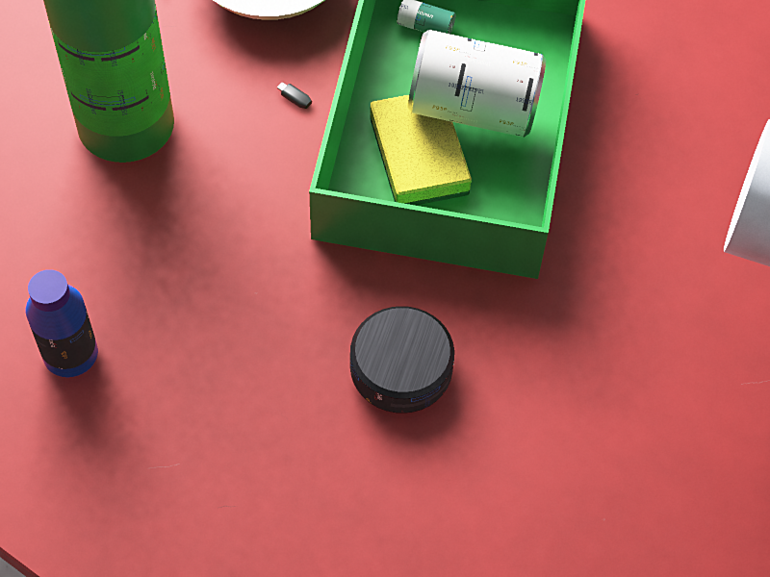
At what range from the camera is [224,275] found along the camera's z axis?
128.7 centimetres

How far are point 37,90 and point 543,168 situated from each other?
0.470 metres

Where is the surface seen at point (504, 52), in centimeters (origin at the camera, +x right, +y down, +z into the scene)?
(10.4, -20.4, 129.6)

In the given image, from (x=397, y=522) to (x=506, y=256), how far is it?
24.9 centimetres

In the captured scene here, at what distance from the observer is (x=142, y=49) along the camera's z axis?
1.231 meters

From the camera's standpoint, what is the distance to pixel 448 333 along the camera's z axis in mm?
1227

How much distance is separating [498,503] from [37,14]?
647mm

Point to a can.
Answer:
(476, 83)

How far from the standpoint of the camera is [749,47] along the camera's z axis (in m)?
1.426

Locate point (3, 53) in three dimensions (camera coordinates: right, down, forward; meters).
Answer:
(-0.357, -0.220, 1.402)

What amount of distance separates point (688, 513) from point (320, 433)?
30.1cm

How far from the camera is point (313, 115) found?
137.4cm

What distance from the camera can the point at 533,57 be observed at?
1.297 meters

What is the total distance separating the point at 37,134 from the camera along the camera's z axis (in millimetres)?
1357

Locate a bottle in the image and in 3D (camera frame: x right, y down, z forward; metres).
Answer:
(61,324), at (-0.252, 0.028, 1.166)

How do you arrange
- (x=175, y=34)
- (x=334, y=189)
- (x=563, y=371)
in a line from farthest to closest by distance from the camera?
(x=175, y=34), (x=334, y=189), (x=563, y=371)

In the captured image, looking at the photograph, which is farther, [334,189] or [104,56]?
[334,189]

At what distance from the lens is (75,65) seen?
1233 mm

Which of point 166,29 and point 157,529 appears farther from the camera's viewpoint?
point 166,29
